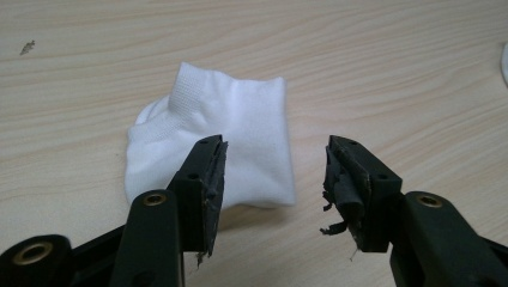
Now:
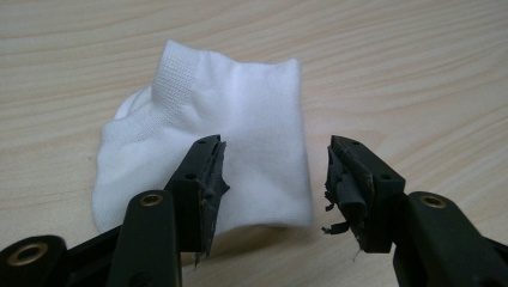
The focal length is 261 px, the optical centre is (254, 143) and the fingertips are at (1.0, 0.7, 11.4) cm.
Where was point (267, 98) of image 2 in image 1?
[259, 107]
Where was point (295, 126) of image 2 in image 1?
[281, 129]
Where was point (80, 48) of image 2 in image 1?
[104, 66]
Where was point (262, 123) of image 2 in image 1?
[255, 127]
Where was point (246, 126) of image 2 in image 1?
[242, 128]
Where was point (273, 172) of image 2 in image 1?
[264, 164]
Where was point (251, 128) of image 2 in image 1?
[246, 130]
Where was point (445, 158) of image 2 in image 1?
[402, 156]
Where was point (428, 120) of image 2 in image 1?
[390, 126]
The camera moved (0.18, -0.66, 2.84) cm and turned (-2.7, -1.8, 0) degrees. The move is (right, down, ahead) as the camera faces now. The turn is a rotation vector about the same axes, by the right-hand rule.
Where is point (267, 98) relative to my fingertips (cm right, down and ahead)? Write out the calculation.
Same point in image 1: (259, 107)
Lens distortion: small
With the camera's turn undone = (259, 107) rotated by (2.7, 1.8, 0) degrees = (267, 94)
Disparity in y = 94 - 98 = -4 px, too small to triangulate
Depth ~ 11.2 cm
Right of the camera = (x - centre x) * depth / focal length = (267 - 254) * 11.2 / 261 = 0.6 cm
Down from the camera = (y - centre y) * depth / focal length = (98 - 143) * 11.2 / 261 = -1.9 cm
From the fingertips = (right, down, depth) - fingertips = (0.6, -1.9, 11.2) - (1.0, 0.7, 11.4) = (-0.4, -2.6, -0.2) cm
Is that point where the fingertips would close? no
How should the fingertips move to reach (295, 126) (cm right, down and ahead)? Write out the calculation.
Same point in image 1: (281, 129)
Lens distortion: small
With the camera's turn undone = (281, 129) rotated by (2.7, 1.8, 0) degrees = (289, 117)
Disparity in y = 117 - 126 = -9 px, too small to triangulate
Depth ~ 10.3 cm
Right of the camera = (x - centre x) * depth / focal length = (295 - 254) * 10.3 / 261 = 1.6 cm
Down from the camera = (y - centre y) * depth / focal length = (126 - 143) * 10.3 / 261 = -0.7 cm
From the fingertips = (right, down, depth) - fingertips = (1.6, -0.7, 10.3) - (1.0, 0.7, 11.4) = (0.6, -1.4, -1.1) cm
Is that point where the fingertips would close? maybe
